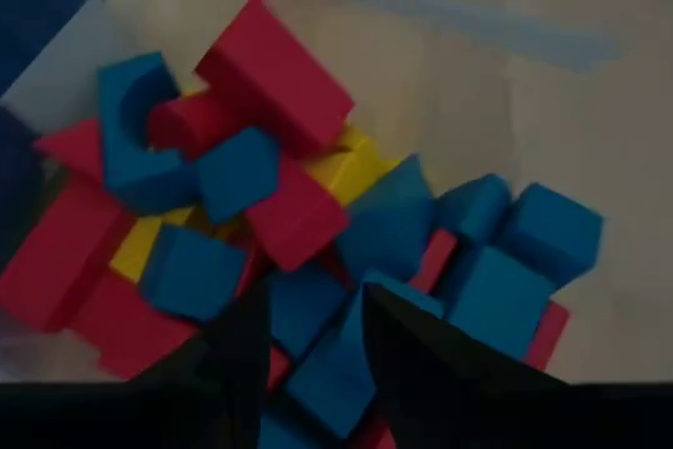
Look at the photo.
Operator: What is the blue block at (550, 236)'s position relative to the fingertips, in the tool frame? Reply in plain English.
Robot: 3.2 inches to the right, 0.2 inches up and 1.2 inches forward in the hand's frame.
